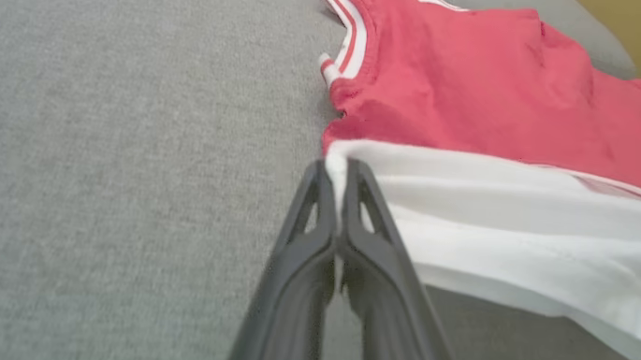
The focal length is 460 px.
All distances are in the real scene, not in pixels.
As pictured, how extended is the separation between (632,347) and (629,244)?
3.0 centimetres

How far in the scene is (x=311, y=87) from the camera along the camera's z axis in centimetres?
23.8

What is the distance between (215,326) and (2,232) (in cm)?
7.0

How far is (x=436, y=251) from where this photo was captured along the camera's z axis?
0.11 meters

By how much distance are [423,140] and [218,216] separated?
0.338 ft

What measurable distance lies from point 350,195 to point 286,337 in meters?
0.03

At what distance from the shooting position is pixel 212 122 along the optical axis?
0.644 feet

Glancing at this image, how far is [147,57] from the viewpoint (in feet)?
0.71

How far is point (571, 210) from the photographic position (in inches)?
5.12

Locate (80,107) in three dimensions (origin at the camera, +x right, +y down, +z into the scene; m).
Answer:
(-0.094, -0.029, 0.180)

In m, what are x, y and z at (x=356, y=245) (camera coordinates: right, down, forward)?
(0.006, 0.011, 0.079)

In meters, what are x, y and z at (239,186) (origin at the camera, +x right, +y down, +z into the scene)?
(-0.031, 0.002, 0.177)

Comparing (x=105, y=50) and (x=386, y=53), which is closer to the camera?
(x=105, y=50)

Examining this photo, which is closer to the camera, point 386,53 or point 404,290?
point 404,290

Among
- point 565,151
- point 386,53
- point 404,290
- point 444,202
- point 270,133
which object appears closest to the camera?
point 404,290

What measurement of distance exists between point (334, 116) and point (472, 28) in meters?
0.19

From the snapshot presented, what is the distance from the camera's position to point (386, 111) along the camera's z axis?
215mm

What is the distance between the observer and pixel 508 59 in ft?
1.07

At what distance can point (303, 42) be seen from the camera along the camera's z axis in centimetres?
27.3

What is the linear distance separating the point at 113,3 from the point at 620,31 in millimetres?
886

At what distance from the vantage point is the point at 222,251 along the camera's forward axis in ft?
0.52

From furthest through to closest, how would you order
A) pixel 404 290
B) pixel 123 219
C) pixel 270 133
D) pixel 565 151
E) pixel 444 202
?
pixel 565 151, pixel 270 133, pixel 123 219, pixel 444 202, pixel 404 290
